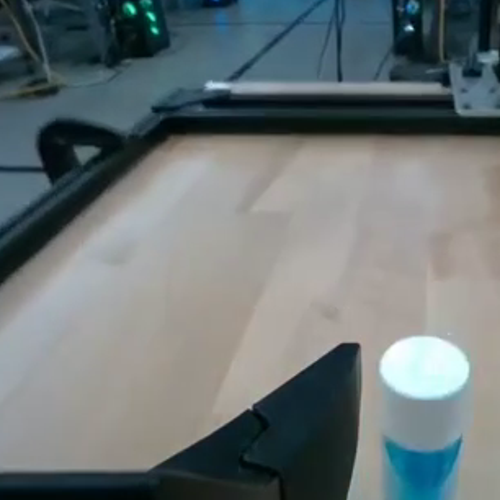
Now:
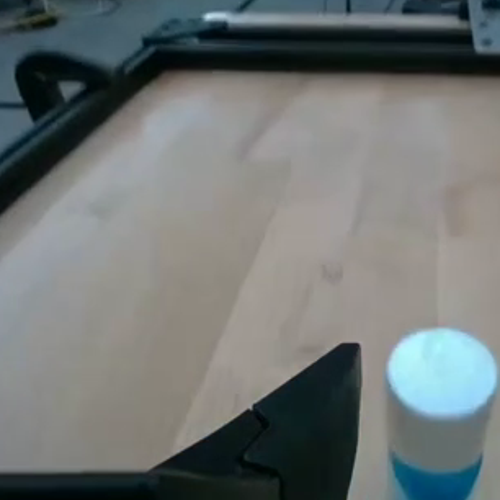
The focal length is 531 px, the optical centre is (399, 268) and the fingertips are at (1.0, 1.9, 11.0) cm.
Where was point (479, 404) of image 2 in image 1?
[456, 387]
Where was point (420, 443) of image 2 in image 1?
[407, 423]
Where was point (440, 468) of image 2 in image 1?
[424, 445]
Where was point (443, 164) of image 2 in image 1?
[430, 214]
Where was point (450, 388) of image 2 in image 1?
[434, 375]
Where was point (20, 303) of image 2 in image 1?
[45, 341]
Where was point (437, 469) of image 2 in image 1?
[421, 447]
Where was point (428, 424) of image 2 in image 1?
[414, 403]
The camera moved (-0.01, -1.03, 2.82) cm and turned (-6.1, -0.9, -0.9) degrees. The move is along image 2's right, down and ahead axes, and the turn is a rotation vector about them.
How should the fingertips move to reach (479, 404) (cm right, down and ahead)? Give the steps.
Same point in image 1: (456, 387)
Lens distortion: small
Corrected for the turn = (456, 387) rotated by (6.1, 0.9, 0.9) degrees = (462, 330)
Parallax in y = 330 - 404 = -74 px
Pixels from centre = 330 - 268 = 62 px
Depth = (focal length × move down - pixels from centre × move ahead) / parallax = (531 × (-1.03) - 62 × 2.82) / (-74) = (-546.93 - 174.84) / (-74) = -721.77 / (-74) = 9.8 cm
Right of the camera = (x - centre x) × depth / focal length = (479 - 399) × 9.8 / 531 = 1.5 cm
Down from the camera = (y - centre y) × depth / focal length = (404 - 268) × 9.8 / 531 = 2.5 cm
From the fingertips = (right, down, depth) - fingertips = (1.5, 2.5, 9.8) - (1.0, 1.9, 11.0) = (0.5, 0.6, -1.2) cm
Is that point where the fingertips would close? yes
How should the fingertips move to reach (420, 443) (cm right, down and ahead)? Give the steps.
Same point in image 1: (407, 423)
Lens distortion: small
Corrected for the turn = (407, 423) rotated by (6.1, 0.9, 0.9) degrees = (413, 363)
Parallax in y = 363 - 443 = -80 px
Pixels from centre = 363 - 268 = 95 px
Depth = (focal length × move down - pixels from centre × move ahead) / parallax = (531 × (-1.03) - 95 × 2.82) / (-80) = (-546.93 - 267.9) / (-80) = -814.83 / (-80) = 10.2 cm
Right of the camera = (x - centre x) × depth / focal length = (420 - 399) × 10.2 / 531 = 0.4 cm
Down from the camera = (y - centre y) × depth / focal length = (443 - 268) × 10.2 / 531 = 3.4 cm
From the fingertips = (right, down, depth) - fingertips = (0.4, 3.4, 10.2) - (1.0, 1.9, 11.0) = (-0.6, 1.5, -0.8) cm
Is that point where the fingertips would close? maybe
